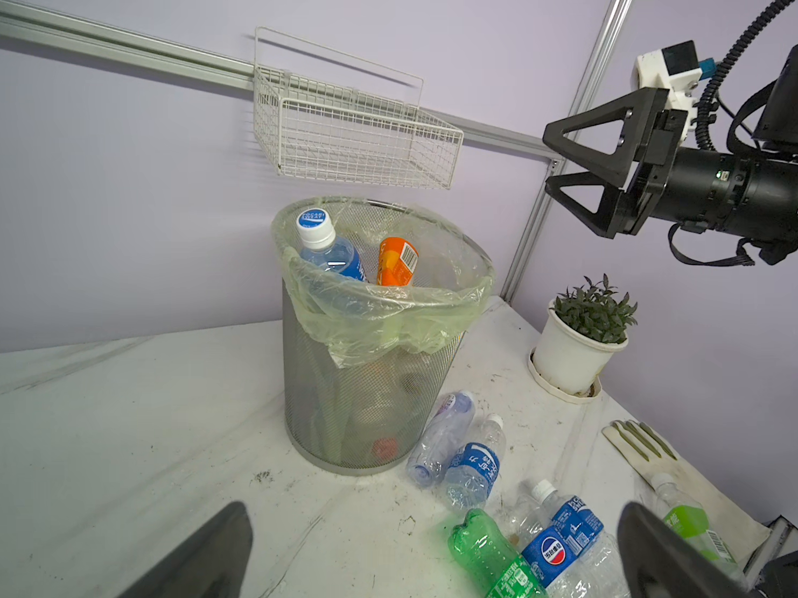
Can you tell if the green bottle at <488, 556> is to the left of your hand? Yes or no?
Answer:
No
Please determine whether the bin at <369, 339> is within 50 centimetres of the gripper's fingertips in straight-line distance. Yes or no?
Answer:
Yes
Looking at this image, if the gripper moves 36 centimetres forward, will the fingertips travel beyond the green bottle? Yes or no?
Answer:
Yes
